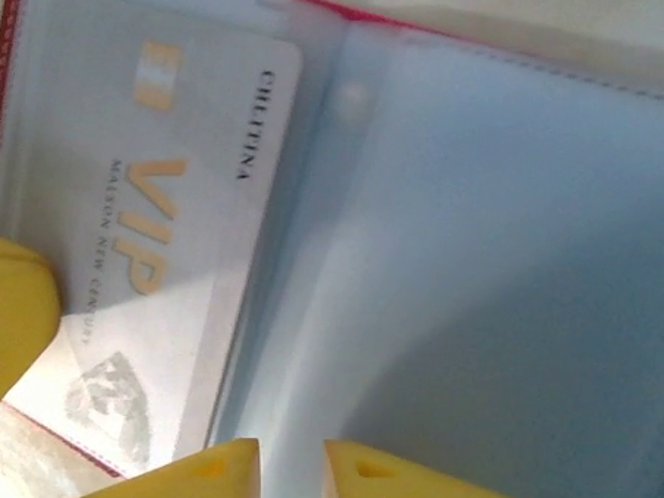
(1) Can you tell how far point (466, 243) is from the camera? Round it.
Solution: Estimated at 0.09m.
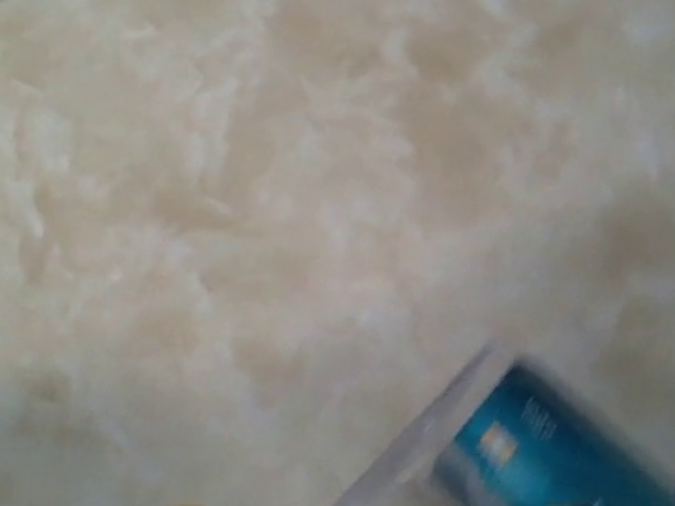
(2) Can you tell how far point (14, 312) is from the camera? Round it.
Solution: Estimated at 0.33m.
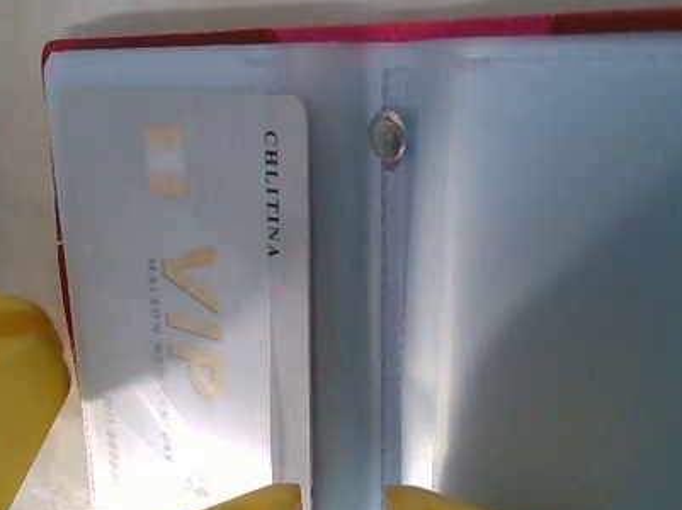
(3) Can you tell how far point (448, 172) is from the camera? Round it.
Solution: Estimated at 0.09m.
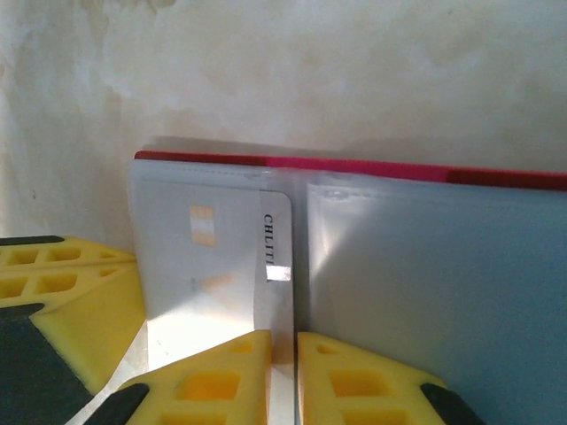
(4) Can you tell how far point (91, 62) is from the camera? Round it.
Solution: Estimated at 0.13m.
